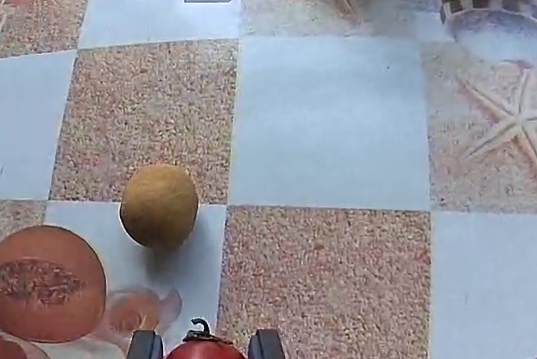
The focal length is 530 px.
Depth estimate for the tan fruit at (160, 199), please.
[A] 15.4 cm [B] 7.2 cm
A
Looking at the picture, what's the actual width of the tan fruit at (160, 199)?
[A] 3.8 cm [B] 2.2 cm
B
